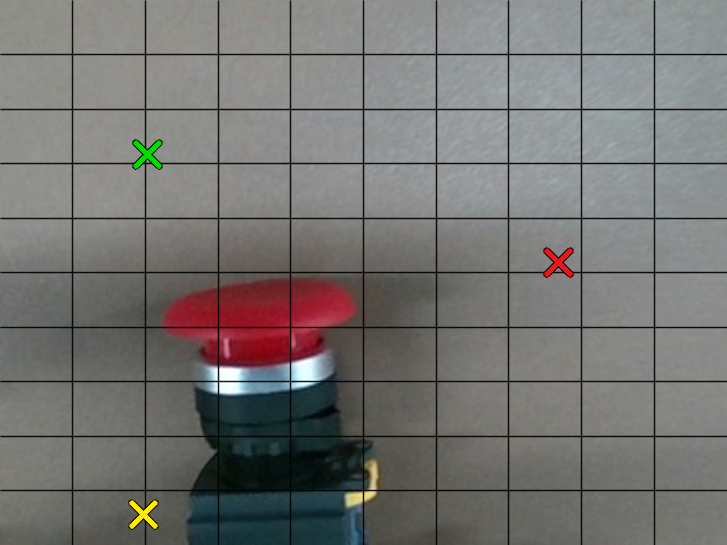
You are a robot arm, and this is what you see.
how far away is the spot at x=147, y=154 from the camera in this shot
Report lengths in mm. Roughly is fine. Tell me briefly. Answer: Its depth is about 187 millimetres.
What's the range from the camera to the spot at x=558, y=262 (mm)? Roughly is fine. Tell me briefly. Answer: I'd estimate 185 millimetres.
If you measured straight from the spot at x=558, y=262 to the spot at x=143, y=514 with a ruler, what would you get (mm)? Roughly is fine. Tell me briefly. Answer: I get 114 millimetres.
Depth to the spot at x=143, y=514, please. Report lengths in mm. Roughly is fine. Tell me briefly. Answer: About 194 millimetres from the camera.
